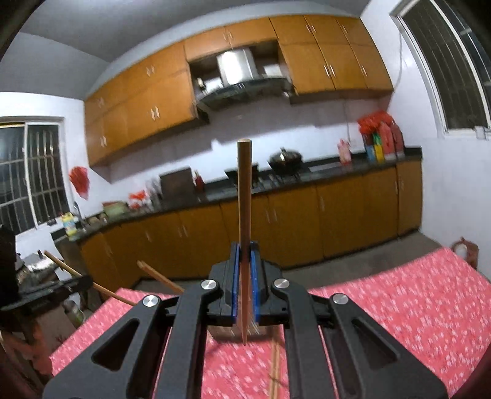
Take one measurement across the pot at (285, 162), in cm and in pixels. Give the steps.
Actual span ≈ 28.0 cm
Edges: (274, 172), (299, 152)
Apparent span = √((299 − 274)² + (172 − 152)²) = 32 px
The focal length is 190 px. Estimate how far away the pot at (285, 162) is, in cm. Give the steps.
Distance from the camera = focal length × actual span / apparent span = 190 × 28.0 / 32 = 166.2 cm
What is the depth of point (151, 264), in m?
1.702
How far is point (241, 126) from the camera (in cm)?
189.1
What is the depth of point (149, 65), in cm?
147.0
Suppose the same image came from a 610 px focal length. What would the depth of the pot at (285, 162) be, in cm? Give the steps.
Distance from the camera = focal length × actual span / apparent span = 610 × 28.0 / 32 = 533.8 cm
